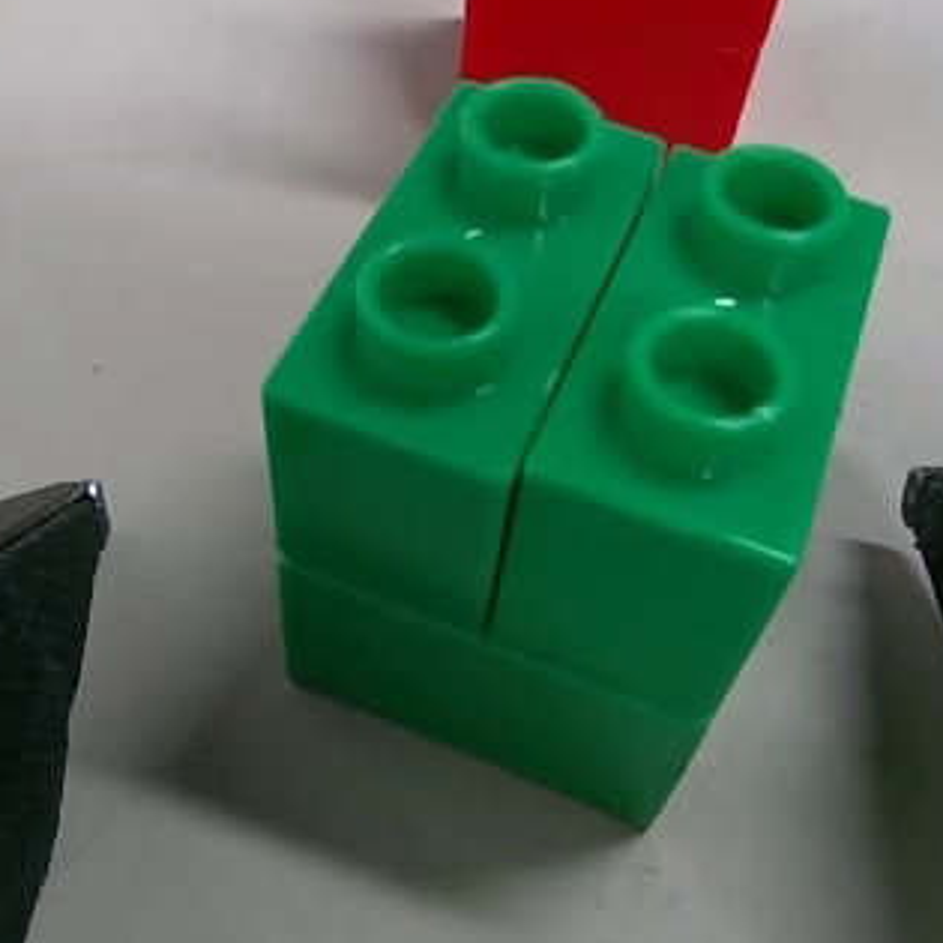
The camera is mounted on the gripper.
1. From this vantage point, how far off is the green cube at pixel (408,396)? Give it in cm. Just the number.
6.9
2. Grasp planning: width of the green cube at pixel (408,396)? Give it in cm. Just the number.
1.5
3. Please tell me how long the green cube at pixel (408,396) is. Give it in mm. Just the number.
37
